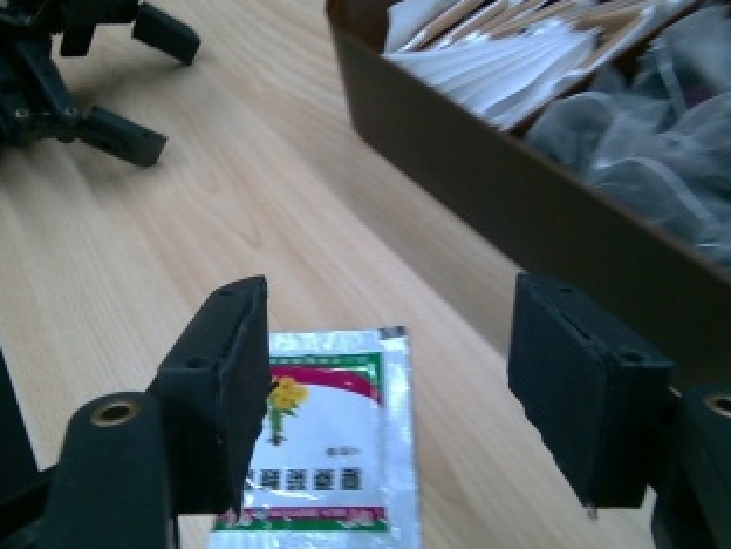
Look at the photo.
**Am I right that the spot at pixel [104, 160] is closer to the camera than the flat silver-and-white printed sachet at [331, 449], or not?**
No.

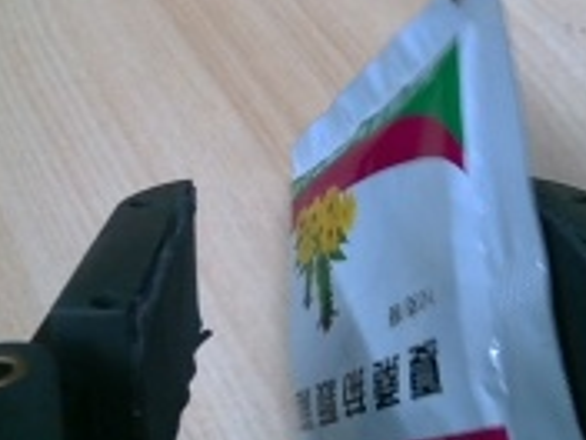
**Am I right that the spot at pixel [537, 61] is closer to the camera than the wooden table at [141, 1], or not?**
Yes.

